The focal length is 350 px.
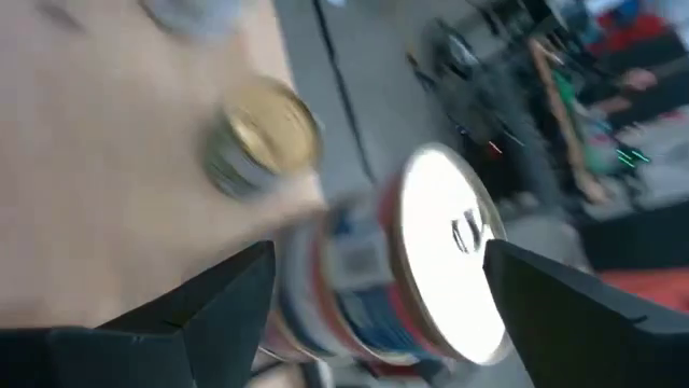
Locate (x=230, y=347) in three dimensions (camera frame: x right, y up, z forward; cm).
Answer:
(-2.6, -3.4, 7.6)

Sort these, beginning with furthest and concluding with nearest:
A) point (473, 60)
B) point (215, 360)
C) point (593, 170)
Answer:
point (473, 60) > point (593, 170) > point (215, 360)

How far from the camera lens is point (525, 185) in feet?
8.111

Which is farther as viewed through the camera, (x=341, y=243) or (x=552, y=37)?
(x=552, y=37)

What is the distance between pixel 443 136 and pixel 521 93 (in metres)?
0.678

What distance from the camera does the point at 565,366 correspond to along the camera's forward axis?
0.072 m

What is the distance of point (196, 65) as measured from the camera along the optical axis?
0.322m

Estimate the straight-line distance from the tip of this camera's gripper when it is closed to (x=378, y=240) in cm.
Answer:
2.2

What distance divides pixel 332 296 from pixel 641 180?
346.2cm

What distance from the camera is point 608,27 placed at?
3600 mm

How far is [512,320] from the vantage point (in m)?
0.090

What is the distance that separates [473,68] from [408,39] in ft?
2.242

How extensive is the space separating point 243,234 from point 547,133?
112.69 inches

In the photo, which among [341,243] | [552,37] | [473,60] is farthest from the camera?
[473,60]

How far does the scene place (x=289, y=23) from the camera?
202.5 cm

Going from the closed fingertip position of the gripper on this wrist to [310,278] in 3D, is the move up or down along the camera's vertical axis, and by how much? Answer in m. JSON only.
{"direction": "down", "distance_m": 0.019}

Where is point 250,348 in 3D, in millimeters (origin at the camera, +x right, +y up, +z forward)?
(-25, -39, 87)

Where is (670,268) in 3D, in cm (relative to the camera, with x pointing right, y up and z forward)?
(339.1, -79.8, 367.6)

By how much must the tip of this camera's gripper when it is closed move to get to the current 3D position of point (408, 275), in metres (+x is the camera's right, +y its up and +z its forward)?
(0.009, -0.010, 0.013)

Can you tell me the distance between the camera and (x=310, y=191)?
36.9 cm

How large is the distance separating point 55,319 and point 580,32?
12.083 feet

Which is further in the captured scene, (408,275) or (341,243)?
(341,243)

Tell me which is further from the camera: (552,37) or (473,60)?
(473,60)

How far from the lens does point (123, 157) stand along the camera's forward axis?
38.9 centimetres

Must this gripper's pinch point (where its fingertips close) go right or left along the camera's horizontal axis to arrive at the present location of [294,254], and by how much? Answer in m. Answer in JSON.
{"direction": "left", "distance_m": 0.037}

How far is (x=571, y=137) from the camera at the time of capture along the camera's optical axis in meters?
2.429

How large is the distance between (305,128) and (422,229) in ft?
0.648
